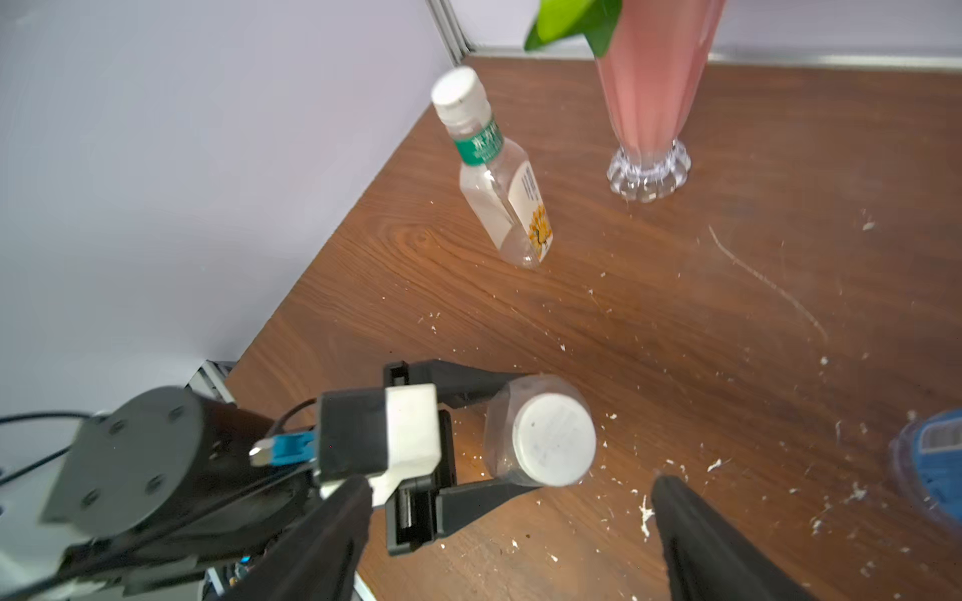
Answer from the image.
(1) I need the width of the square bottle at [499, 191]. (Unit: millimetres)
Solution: Approximately 69mm.
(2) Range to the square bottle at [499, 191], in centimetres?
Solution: Approximately 31.6cm.
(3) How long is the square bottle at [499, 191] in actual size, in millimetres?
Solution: Approximately 210mm.
